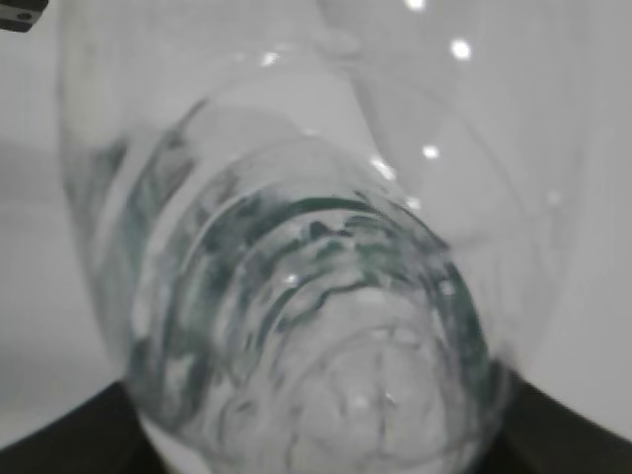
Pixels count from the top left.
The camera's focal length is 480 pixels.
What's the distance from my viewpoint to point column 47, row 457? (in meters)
approximately 0.061m
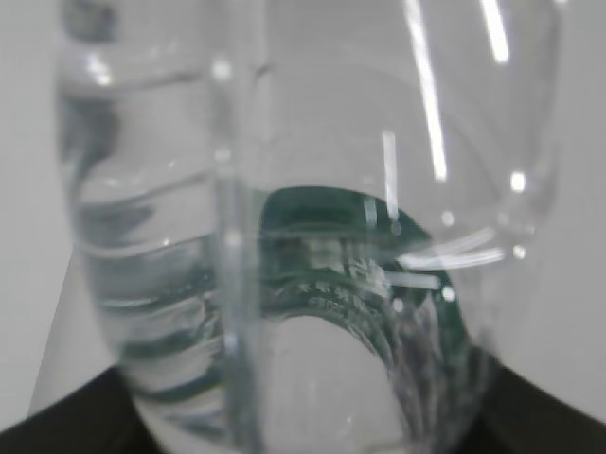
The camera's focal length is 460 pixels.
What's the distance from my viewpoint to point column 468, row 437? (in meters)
approximately 0.072m
